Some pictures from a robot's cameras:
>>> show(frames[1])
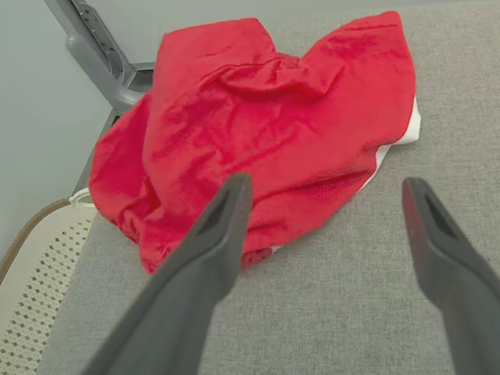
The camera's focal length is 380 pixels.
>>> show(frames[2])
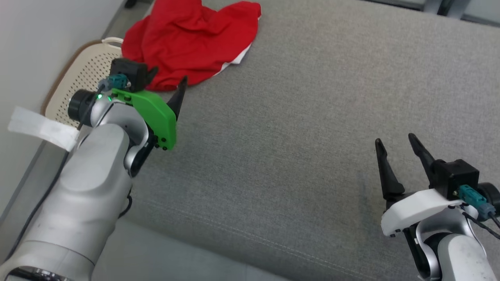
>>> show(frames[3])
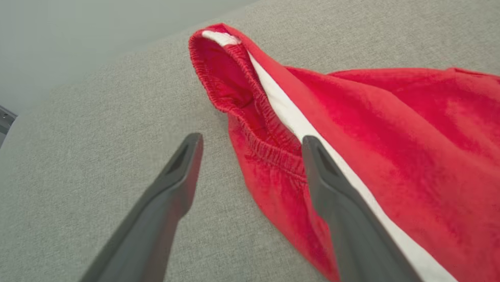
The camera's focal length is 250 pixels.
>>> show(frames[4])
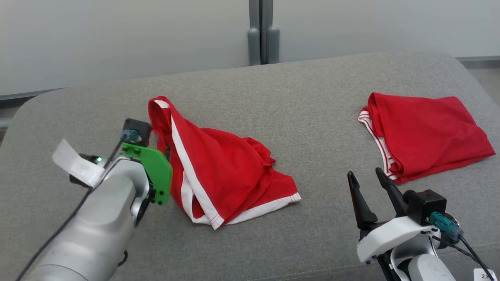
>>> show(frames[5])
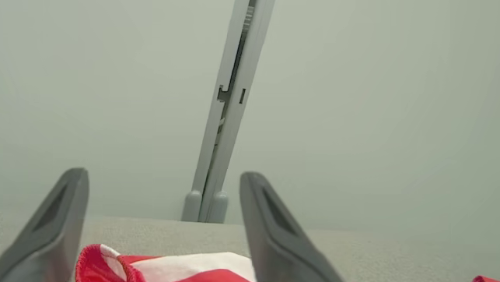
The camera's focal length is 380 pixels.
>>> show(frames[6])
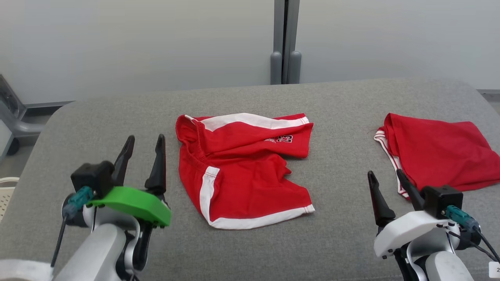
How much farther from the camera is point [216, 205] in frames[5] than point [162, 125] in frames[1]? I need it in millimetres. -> 686
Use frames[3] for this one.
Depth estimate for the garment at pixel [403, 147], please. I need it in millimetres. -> 163
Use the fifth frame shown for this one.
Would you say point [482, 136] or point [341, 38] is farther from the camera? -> point [482, 136]
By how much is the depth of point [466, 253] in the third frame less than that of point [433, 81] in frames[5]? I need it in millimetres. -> 876
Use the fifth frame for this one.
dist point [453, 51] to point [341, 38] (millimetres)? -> 280
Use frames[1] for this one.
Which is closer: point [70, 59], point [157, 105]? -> point [157, 105]
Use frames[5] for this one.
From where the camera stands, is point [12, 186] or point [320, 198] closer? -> point [12, 186]
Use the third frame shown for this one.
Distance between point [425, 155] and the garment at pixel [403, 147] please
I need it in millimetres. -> 13
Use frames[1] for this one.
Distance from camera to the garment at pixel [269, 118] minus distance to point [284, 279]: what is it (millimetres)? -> 44
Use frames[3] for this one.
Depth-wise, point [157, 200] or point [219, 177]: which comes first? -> point [157, 200]
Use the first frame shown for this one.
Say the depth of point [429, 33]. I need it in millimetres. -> 327
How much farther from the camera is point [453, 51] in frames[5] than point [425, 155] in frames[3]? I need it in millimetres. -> 847
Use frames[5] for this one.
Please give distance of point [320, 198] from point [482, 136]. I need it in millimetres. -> 436
